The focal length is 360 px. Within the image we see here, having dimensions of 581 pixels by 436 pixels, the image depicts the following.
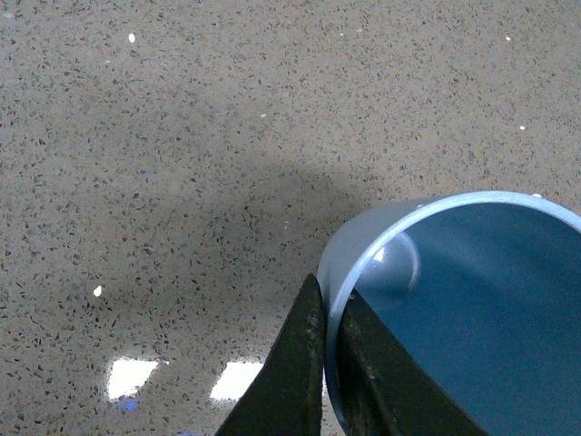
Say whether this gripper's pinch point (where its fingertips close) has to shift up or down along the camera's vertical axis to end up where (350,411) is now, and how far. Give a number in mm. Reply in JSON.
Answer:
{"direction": "down", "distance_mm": 20}

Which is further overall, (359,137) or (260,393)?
(359,137)

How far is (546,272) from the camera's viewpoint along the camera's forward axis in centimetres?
10.6

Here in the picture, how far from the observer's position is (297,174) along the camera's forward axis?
20.7 cm

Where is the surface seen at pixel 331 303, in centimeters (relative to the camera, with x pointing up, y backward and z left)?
(-1.8, -8.3, -1.0)

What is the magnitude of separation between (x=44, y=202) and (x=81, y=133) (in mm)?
38

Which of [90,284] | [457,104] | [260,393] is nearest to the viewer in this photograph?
[260,393]

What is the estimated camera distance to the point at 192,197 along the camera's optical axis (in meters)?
0.19

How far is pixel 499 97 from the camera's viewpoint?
25.6cm

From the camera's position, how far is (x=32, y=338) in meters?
0.16

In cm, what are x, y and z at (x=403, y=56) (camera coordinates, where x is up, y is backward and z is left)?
(11.1, -23.9, -7.6)

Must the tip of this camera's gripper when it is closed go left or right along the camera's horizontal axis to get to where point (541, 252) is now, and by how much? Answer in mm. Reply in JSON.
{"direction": "right", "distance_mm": 62}

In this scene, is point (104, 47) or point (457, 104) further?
point (457, 104)

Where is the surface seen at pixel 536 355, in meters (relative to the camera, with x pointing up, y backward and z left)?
(-0.041, -0.112, -0.077)

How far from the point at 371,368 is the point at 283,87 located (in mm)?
182

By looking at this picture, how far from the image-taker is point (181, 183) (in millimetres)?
190

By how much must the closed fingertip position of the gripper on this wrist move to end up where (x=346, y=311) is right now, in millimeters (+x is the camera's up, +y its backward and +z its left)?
(-2, 19, -3)

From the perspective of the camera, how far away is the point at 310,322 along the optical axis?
0.258 ft

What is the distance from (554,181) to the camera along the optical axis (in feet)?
0.85

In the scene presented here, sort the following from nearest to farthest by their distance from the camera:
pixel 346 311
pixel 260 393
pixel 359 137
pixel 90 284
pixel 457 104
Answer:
pixel 260 393
pixel 346 311
pixel 90 284
pixel 359 137
pixel 457 104

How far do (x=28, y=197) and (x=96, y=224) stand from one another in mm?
33

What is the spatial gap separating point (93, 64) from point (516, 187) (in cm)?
27.2

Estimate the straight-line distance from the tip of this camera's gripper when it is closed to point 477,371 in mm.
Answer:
68

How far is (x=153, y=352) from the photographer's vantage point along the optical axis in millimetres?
175

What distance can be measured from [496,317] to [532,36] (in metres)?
0.26

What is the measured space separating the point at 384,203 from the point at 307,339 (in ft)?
0.52

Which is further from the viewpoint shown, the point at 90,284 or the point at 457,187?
the point at 457,187
